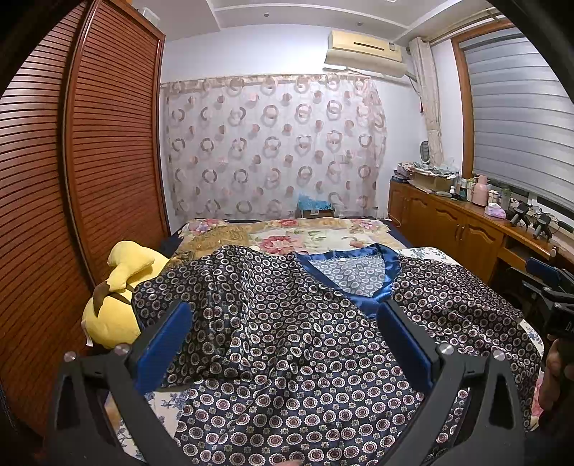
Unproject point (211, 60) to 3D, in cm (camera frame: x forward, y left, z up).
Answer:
(163.1, 75.9, 183.1)

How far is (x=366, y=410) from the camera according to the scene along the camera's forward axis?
6.91 inches

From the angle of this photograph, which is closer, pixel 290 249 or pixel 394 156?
pixel 290 249

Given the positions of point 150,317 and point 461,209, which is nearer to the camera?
point 150,317

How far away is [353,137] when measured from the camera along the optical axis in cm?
201.5

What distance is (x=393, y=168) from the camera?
2.180 m

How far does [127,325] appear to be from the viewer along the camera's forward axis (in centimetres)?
41.3

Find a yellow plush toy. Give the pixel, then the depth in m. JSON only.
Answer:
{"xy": [115, 301], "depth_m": 0.428}

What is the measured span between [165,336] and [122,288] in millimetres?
563

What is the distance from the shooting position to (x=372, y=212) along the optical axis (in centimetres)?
231.3

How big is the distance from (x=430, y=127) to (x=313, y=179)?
1410 mm

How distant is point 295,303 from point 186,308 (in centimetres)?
27.2

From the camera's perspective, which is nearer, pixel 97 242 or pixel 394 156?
pixel 97 242

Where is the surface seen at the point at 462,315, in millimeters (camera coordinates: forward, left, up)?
(263, -298, -131)

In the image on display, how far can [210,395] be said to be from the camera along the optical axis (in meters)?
0.199

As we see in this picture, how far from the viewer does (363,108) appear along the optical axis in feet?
6.223

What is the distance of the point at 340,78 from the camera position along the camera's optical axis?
1774 millimetres

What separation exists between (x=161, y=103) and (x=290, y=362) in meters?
2.525
